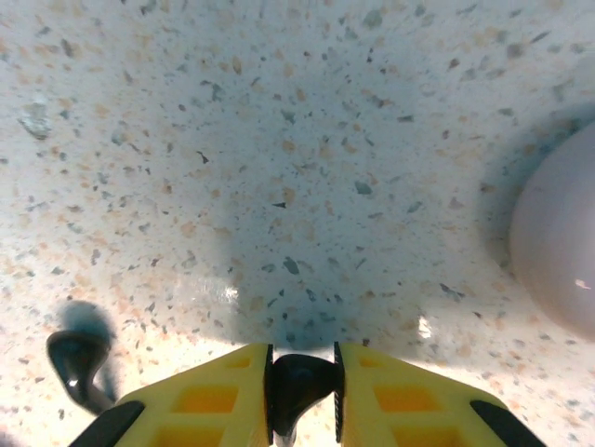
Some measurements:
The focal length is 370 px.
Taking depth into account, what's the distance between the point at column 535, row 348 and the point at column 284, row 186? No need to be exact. 8 cm
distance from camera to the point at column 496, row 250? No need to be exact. 9 cm
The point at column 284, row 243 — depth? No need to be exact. 9 cm
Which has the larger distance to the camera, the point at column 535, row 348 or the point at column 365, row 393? the point at column 535, row 348
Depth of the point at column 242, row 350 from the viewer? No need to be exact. 8 cm
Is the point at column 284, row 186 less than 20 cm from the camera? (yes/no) yes
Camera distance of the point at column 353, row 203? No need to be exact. 9 cm
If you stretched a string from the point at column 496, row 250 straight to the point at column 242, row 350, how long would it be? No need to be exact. 6 cm
